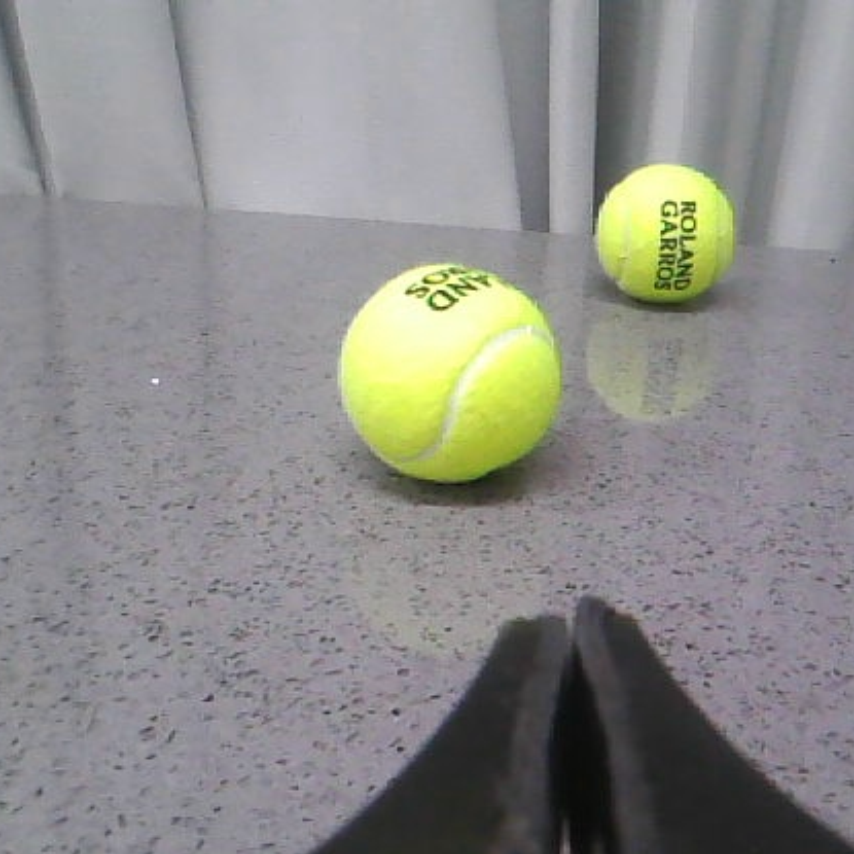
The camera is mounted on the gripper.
Prompt: open gripper how much for the tennis ball seen at x=449, y=369?
Response: About 6.6 cm across.

